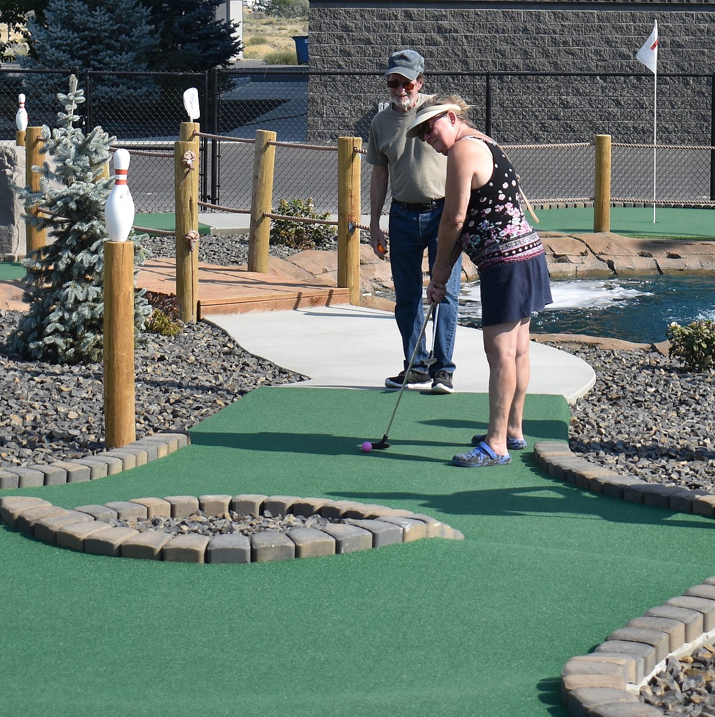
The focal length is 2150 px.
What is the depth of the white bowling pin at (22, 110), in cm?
2160.5
